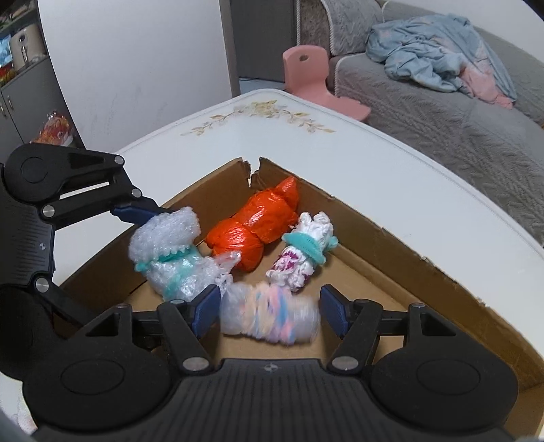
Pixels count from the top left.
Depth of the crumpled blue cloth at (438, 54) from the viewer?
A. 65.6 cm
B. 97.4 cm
A
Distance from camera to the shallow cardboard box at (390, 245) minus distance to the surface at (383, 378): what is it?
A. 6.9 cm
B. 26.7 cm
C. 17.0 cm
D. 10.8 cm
D
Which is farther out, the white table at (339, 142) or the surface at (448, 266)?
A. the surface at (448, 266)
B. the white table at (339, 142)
B
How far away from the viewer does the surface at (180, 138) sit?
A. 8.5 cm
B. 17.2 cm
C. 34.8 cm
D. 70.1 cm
C
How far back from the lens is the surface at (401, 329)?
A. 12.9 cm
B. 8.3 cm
B
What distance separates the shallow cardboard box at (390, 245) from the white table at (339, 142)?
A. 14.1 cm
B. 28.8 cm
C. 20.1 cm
C
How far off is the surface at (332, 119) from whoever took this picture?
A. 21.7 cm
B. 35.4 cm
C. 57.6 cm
B
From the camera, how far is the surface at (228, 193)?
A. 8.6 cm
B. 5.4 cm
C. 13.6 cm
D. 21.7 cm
D
